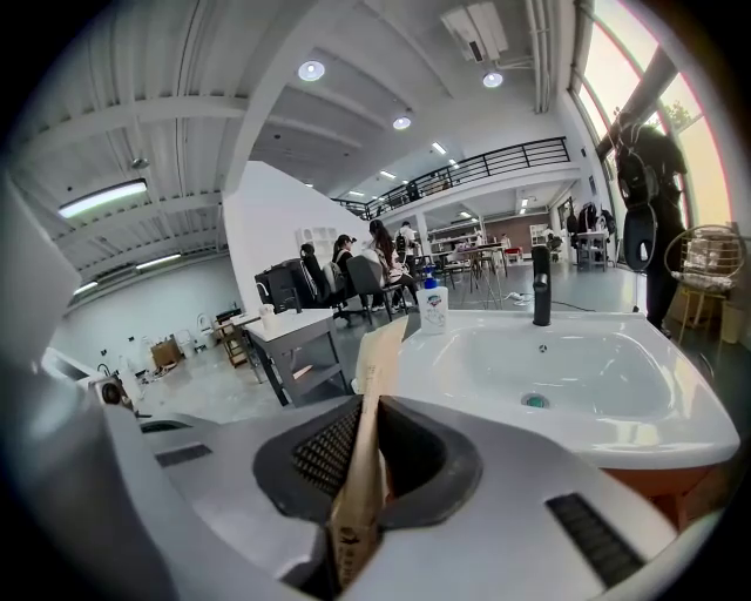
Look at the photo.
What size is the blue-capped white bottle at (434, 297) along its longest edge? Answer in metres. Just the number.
0.141
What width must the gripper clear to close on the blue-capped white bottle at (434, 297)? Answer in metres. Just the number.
0.071
